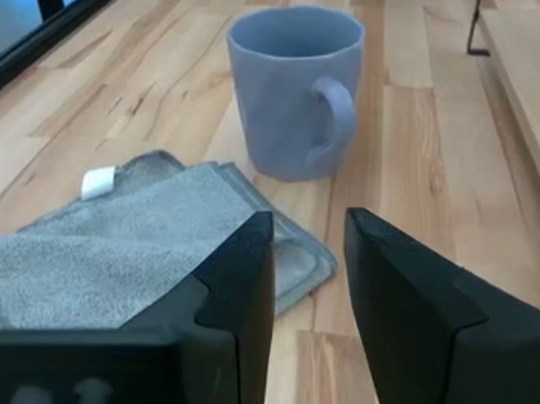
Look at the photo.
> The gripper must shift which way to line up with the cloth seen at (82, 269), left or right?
left
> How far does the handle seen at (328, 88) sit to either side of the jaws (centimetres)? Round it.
3 centimetres to the right
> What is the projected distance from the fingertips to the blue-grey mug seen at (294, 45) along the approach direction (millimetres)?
274 millimetres
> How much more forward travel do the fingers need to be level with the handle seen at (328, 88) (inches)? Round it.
7 inches
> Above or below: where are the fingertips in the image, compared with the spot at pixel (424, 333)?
above
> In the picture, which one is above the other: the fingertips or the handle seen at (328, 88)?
the handle seen at (328, 88)
